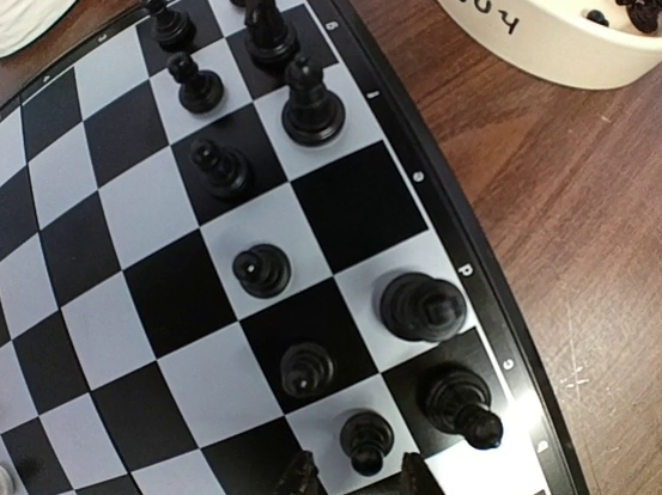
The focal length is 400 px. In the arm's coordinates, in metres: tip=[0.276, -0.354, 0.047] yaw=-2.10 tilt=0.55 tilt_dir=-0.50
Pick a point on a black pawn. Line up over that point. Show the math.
Black pawn: at (366, 438)
Where the gripper would land: (360, 463)
Offset right in the image ≈ 0.001 m
Offset up in the image ≈ 0.005 m
Image right, in the arm's axes = (cos(yaw), sin(yaw)) = (cos(-2.10), sin(-2.10)) = (-0.505, -0.863)
Image up, in the arm's axes = (-sin(yaw), cos(yaw)) = (0.863, -0.505)
Move = offset right * image right + offset up * image up = 0.001 * (-0.505, -0.863) + 0.005 * (0.863, -0.505) = (0.004, -0.003) m
Goal = tip + move = (0.276, -0.354) + (0.004, -0.003) = (0.280, -0.357) m
Length of the move = sqrt(0.004^2 + (-0.003)^2) = 0.005 m
Lined up to begin with (within 0.02 m)? 0.005 < 0.02, so yes
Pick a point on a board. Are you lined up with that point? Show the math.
Board: at (122, 380)
Where the gripper would land: (360, 463)
Offset right in the image ≈ -0.079 m
Offset up in the image ≈ 0.016 m
Image right, in the arm's axes = (cos(yaw), sin(yaw)) = (cos(-2.10), sin(-2.10)) = (-0.505, -0.863)
Image up, in the arm's axes = (-sin(yaw), cos(yaw)) = (0.863, -0.505)
Move = offset right * image right + offset up * image up = -0.079 * (-0.505, -0.863) + 0.016 * (0.863, -0.505) = (0.054, 0.060) m
Goal = tip + move = (0.276, -0.354) + (0.054, 0.060) = (0.330, -0.294) m
Length of the move = sqrt(0.054^2 + 0.060^2) = 0.081 m
Lined up (within 0.02 m)? 0.081 >= 0.02, so no
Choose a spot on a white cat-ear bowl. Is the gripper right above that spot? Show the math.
White cat-ear bowl: at (532, 23)
Where the gripper would land: (360, 463)
Offset right in the image ≈ 0.058 m
Offset up in the image ≈ 0.136 m
Image right, in the arm's axes = (cos(yaw), sin(yaw)) = (cos(-2.10), sin(-2.10)) = (-0.505, -0.863)
Image up, in the arm's axes = (-sin(yaw), cos(yaw)) = (0.863, -0.505)
Move = offset right * image right + offset up * image up = 0.058 * (-0.505, -0.863) + 0.136 * (0.863, -0.505) = (0.088, -0.119) m
Goal = tip + move = (0.276, -0.354) + (0.088, -0.119) = (0.364, -0.473) m
Length of the move = sqrt(0.088^2 + (-0.119)^2) = 0.148 m
Lined up (within 0.02 m)? 0.148 >= 0.02, so no
